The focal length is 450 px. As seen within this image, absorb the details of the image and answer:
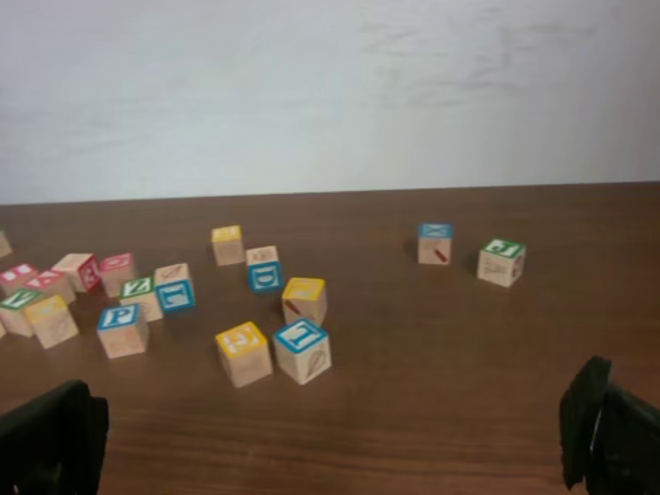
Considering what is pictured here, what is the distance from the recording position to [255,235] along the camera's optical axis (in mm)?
542

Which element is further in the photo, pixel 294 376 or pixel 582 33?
pixel 582 33

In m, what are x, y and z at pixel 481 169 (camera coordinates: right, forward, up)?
(0.204, 0.607, 0.104)

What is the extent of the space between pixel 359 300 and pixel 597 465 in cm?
33.3

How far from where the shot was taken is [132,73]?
0.577 m

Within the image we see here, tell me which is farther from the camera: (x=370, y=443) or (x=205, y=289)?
(x=205, y=289)

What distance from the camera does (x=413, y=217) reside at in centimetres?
55.2

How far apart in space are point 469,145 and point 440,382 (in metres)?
0.369

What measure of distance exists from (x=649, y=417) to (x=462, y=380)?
264mm

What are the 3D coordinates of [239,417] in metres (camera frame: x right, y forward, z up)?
(-0.063, 0.307, -0.118)

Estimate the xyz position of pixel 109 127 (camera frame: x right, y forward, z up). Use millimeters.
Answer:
(-314, 619, 171)

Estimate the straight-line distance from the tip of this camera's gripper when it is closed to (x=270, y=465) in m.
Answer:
0.207

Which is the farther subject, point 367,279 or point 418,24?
point 418,24

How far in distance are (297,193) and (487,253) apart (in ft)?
1.022

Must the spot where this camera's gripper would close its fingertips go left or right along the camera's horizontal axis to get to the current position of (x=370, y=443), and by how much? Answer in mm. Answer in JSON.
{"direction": "right", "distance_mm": 30}

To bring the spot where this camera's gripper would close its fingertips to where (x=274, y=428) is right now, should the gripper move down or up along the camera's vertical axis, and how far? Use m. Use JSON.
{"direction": "down", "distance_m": 0.087}

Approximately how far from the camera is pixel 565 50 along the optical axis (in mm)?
524

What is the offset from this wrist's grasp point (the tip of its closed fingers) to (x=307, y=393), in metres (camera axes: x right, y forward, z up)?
(-0.012, 0.227, -0.071)

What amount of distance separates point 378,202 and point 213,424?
37.4 cm

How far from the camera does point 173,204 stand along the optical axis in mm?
650

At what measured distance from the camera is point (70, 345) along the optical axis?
1.261 feet

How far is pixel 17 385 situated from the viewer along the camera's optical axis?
1.137 ft

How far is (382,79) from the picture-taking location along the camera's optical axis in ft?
1.828

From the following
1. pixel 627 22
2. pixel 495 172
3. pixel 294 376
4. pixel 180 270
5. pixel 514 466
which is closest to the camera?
pixel 514 466

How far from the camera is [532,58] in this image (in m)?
0.531

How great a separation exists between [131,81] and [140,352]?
39.1 cm

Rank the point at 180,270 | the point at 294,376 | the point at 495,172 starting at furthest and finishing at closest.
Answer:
the point at 495,172 > the point at 180,270 > the point at 294,376
